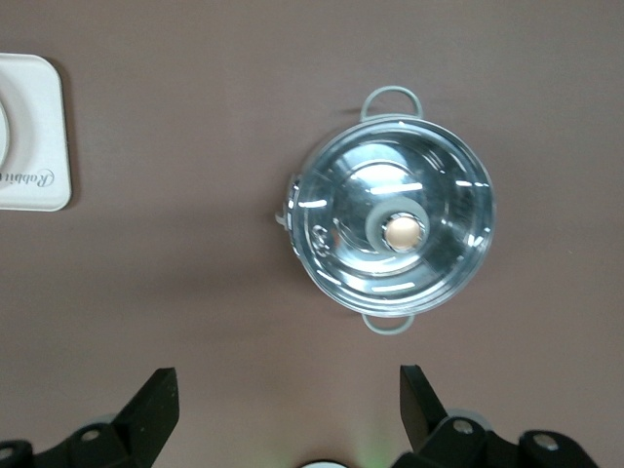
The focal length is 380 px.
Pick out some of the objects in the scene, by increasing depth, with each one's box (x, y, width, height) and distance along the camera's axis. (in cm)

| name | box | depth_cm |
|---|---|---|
| white round object | [384, 215, 37, 37] | 39.1 |
| pot with glass lid | [277, 86, 218, 248] | 39.4 |
| white round object | [0, 101, 10, 65] | 54.5 |

